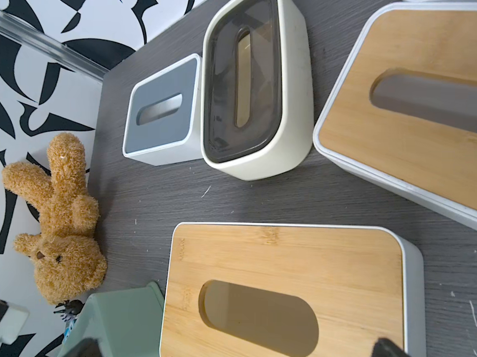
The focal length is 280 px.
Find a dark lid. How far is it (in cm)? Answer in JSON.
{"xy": [242, 78], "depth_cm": 31.3}
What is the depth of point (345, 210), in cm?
27.8
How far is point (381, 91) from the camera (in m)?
0.225
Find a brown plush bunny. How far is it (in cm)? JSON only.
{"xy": [64, 252], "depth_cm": 54.4}
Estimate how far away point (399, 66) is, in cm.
21.2
